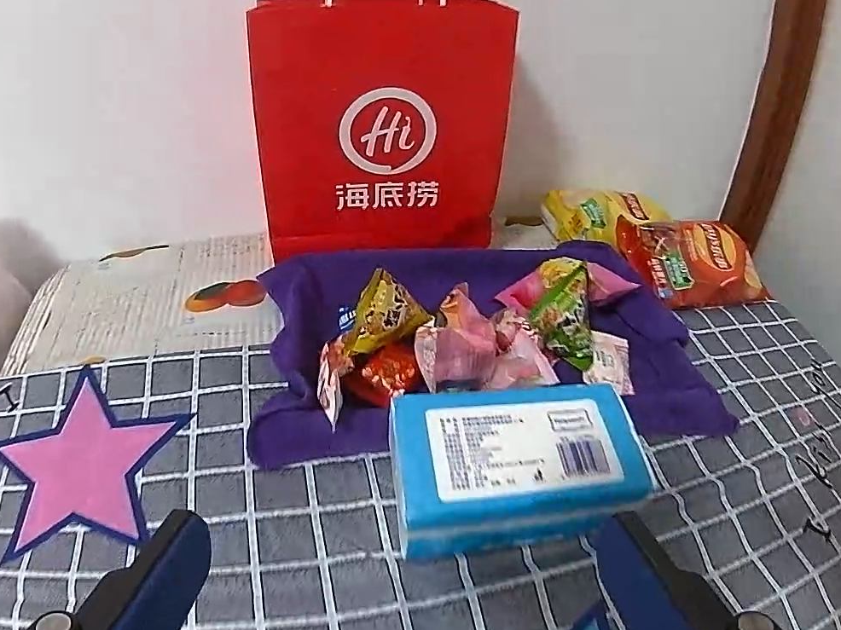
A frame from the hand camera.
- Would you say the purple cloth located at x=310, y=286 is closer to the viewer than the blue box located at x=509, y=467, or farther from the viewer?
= farther
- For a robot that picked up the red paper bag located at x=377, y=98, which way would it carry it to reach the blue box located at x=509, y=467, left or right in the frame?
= right
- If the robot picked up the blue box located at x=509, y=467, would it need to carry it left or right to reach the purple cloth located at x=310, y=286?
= left
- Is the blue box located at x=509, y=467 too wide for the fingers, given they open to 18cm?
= no
